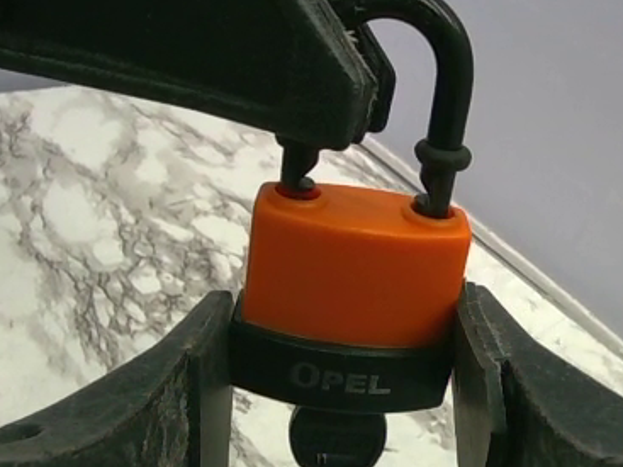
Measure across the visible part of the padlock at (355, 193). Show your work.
Real size ≈ 3.7 cm
Opposite edges: (277, 181), (462, 211)
Size in the image = √((462 - 277)² + (211 - 181)²) = 187 px
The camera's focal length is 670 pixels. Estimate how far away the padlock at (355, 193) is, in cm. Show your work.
Depth = focal length · real size / size in the image = 670 · 3.7 / 187 = 13.3 cm
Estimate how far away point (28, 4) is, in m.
0.119
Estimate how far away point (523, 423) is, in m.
0.081
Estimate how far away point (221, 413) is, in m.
0.111
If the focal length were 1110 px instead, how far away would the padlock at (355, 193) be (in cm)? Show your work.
Depth = focal length · real size / size in the image = 1110 · 3.7 / 187 = 22.0 cm
